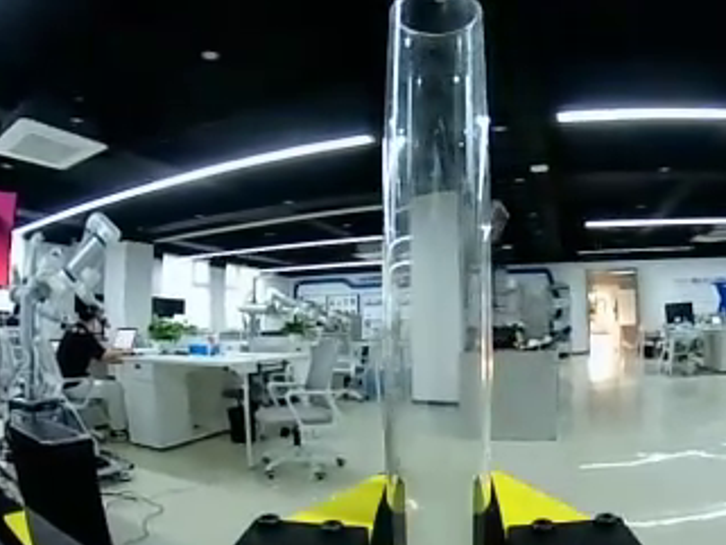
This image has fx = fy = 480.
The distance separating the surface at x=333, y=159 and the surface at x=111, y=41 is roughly 2.6 meters.
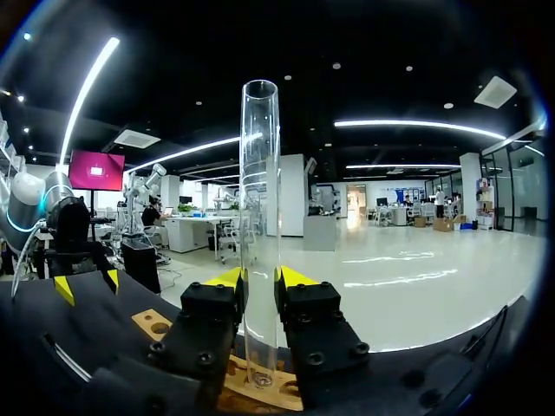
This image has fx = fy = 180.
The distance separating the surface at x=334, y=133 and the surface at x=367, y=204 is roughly 2.7 meters.
